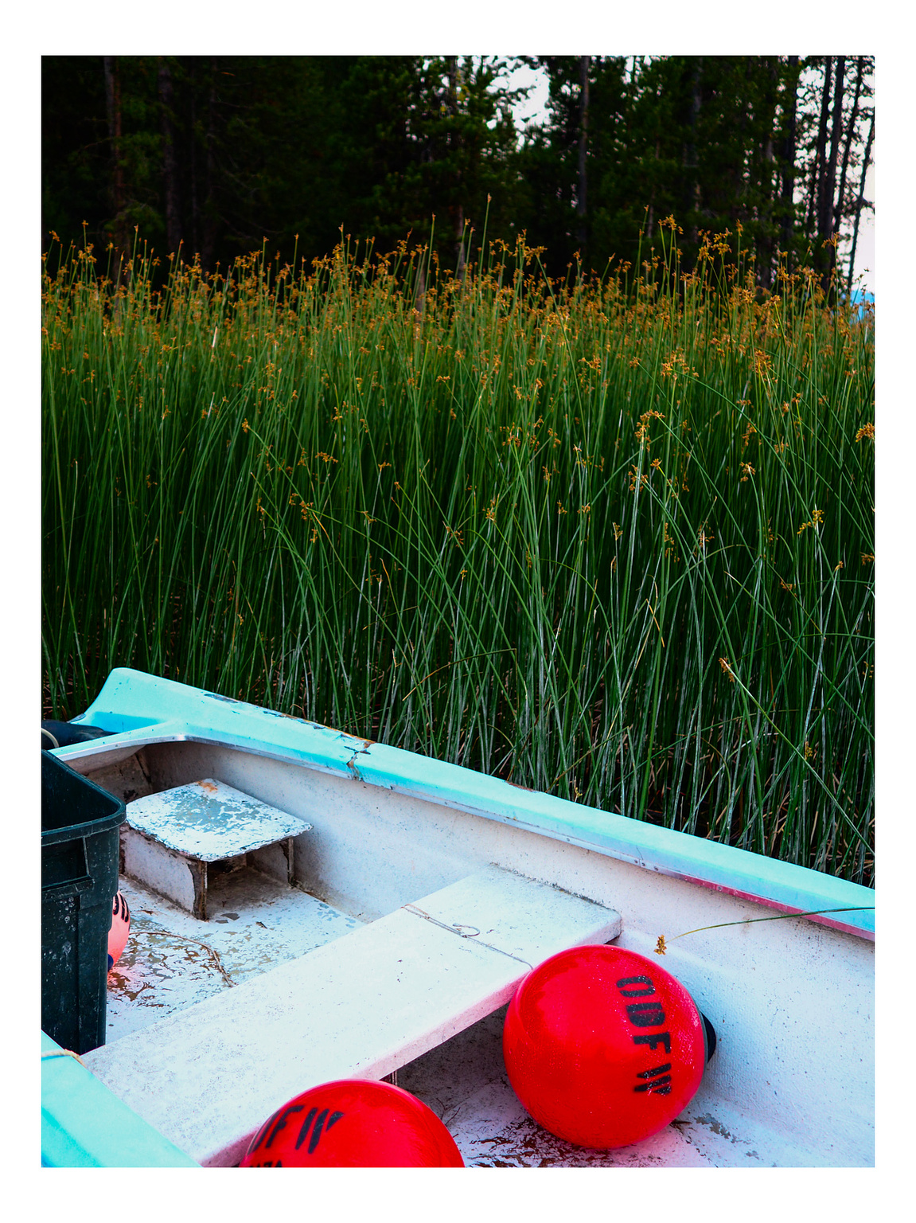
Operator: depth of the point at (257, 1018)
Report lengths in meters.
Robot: Around 2.149 meters.
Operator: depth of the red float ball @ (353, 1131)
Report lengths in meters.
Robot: Around 1.834 meters.
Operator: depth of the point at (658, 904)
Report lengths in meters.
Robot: Around 2.478 meters.
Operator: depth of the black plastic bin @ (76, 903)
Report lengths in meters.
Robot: Around 2.193 meters.
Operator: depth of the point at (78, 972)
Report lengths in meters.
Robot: Around 2.221 meters.
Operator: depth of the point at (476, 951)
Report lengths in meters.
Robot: Around 2.372 meters.
